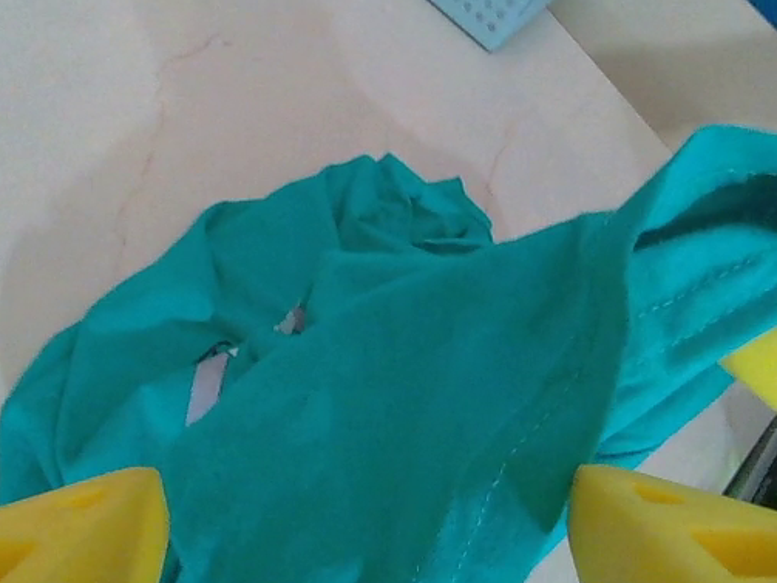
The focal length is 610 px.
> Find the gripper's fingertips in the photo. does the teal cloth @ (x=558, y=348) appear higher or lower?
Higher.
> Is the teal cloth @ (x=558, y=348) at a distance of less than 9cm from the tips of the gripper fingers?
Yep.
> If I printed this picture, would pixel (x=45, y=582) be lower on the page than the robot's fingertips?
Yep.
